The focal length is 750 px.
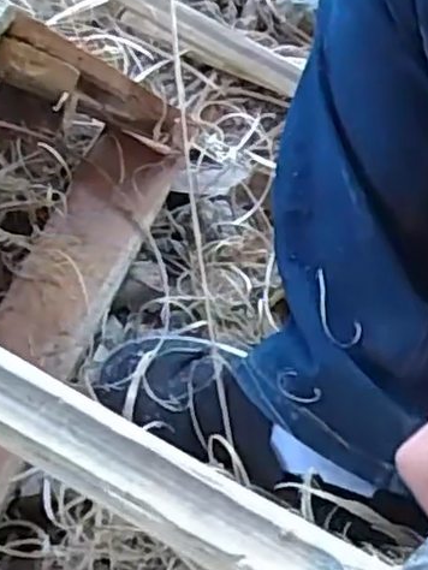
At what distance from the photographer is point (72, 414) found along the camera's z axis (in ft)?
0.79

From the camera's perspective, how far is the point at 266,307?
63.3cm

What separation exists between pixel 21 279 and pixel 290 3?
0.40 meters

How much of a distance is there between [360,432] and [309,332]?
2.61 inches

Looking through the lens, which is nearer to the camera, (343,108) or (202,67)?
(343,108)

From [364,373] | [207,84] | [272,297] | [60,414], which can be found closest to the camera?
[60,414]

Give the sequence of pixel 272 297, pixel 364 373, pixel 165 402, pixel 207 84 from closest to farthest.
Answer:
pixel 364 373 < pixel 165 402 < pixel 272 297 < pixel 207 84

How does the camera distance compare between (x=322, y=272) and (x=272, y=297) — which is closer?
(x=322, y=272)

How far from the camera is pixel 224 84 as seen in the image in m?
0.75

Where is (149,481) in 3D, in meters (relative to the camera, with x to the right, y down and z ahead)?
(-0.020, 0.059, 0.237)

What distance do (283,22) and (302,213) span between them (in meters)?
0.31

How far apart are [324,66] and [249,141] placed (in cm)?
21.7

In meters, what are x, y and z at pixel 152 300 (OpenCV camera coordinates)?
(-0.052, 0.012, 0.633)

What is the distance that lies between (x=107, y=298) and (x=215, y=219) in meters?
0.13

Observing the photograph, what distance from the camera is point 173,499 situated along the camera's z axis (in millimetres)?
236

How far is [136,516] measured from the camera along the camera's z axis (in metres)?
0.23

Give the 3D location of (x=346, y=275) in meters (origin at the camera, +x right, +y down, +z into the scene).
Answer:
(0.085, -0.007, 0.501)

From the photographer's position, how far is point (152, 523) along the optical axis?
23.4cm

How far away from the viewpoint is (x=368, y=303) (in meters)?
0.49

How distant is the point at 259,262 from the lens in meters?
0.66

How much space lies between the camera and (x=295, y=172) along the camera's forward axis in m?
0.53

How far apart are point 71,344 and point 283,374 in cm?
17.4

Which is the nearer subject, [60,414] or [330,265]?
[60,414]
